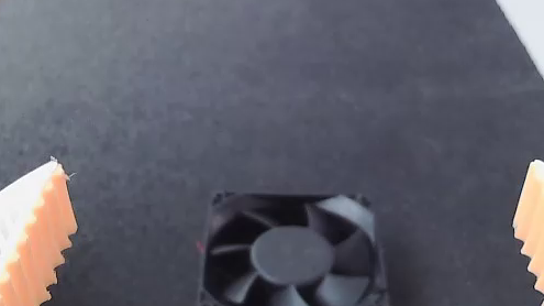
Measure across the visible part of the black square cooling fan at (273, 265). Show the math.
Real size ≈ 9.3 cm
Edge pixels: (202, 265), (384, 265)
Size in pixels = 384 − 202 = 182 px
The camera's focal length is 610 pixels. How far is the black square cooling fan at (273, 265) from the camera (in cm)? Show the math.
Distance = focal length × real size ÷ size in pixels = 610 × 9.3 ÷ 182 = 31.2 cm
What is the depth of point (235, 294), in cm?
28.3
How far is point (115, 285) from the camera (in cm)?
31.5
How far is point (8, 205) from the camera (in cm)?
10.8
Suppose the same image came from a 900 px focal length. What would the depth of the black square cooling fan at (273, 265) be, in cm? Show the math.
Distance = focal length × real size ÷ size in pixels = 900 × 9.3 ÷ 182 = 46.0 cm
